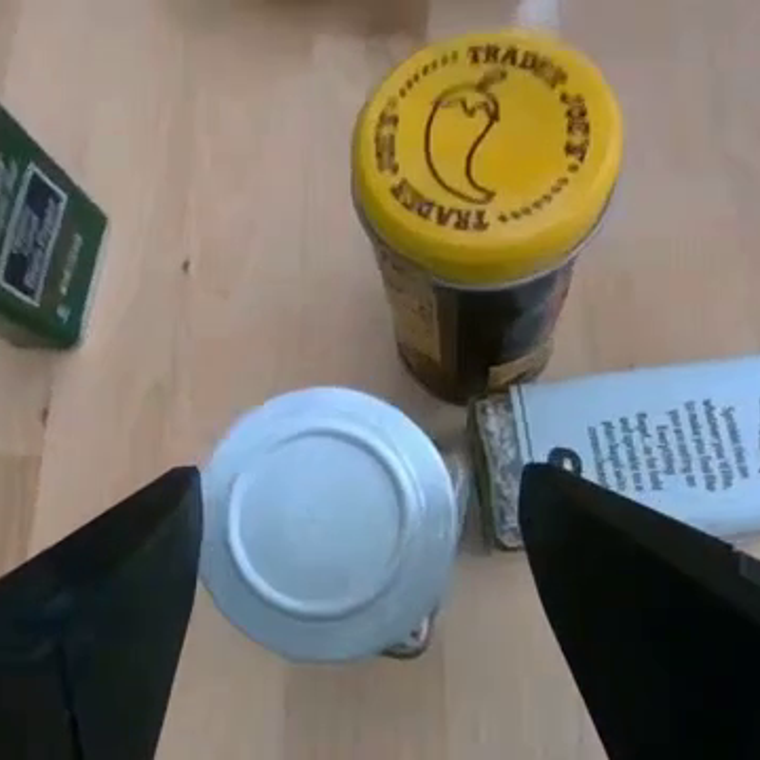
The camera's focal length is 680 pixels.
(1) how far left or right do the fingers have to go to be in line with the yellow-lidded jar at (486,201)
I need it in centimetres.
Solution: 2.3 centimeters right
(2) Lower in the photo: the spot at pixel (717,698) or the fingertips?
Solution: the spot at pixel (717,698)
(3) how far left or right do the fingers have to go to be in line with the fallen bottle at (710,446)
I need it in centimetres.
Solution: 8.8 centimeters right
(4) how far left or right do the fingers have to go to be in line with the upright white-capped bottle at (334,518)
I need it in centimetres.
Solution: 0.4 centimeters left
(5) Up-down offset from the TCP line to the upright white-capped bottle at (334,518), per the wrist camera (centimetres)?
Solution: 0.7 centimeters down
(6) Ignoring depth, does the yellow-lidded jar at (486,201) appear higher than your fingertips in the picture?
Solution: yes
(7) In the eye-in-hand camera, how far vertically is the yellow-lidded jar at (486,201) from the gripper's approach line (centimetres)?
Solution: 4.2 centimeters up
